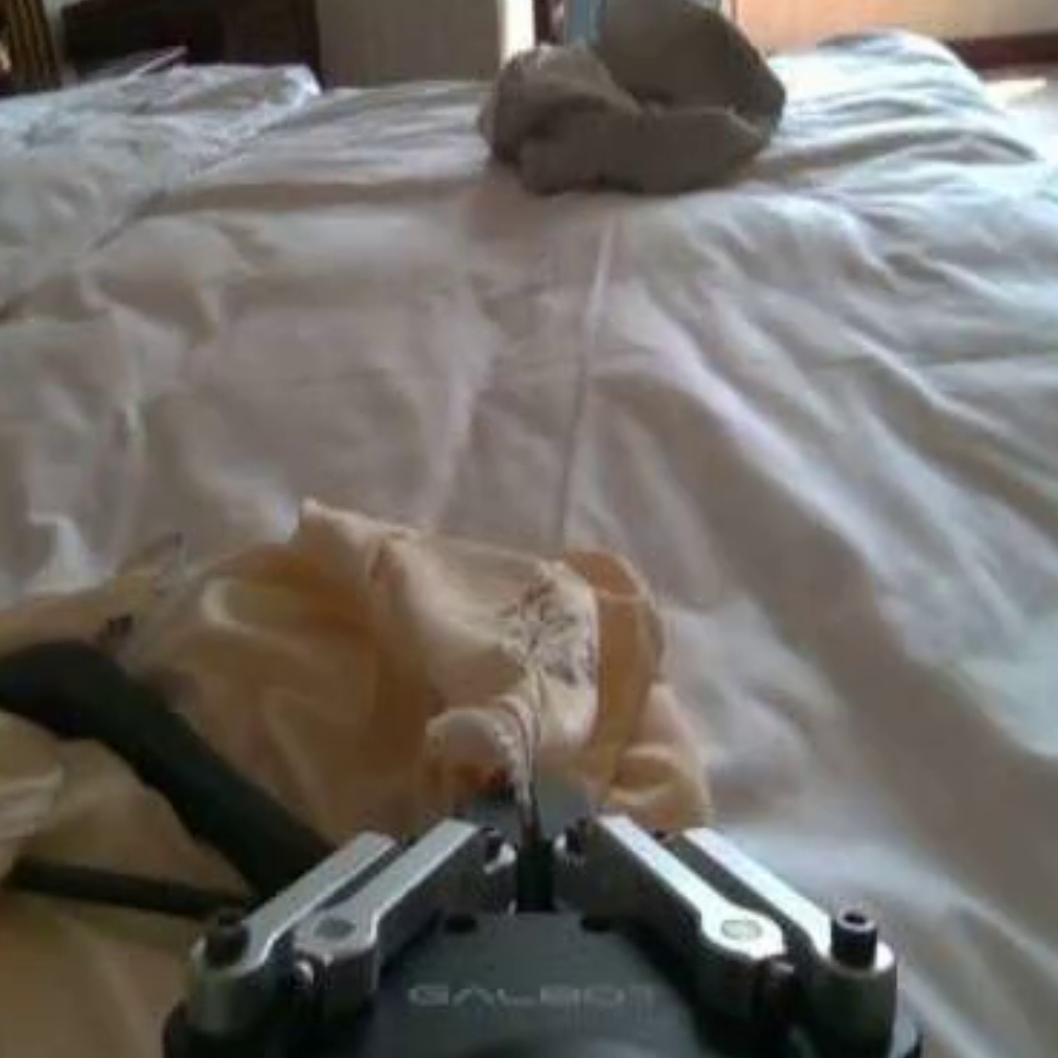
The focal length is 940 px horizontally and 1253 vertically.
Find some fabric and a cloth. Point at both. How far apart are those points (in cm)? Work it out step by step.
Fabric: at (1007, 570), depth ~ 46.4 cm
Cloth: at (656, 107), depth ~ 108.9 cm
Difference in the image plane ~ 37.5 cm
Depth difference = 108.9 - 46.4 = 62.5 cm
Distance = sqrt(difference in the image plane**2 + depth difference**2) = sqrt(37.5**2 + 62.5**2) = 72.9 cm
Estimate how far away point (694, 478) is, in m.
0.552
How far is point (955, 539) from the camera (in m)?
0.484
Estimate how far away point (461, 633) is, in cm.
39.8
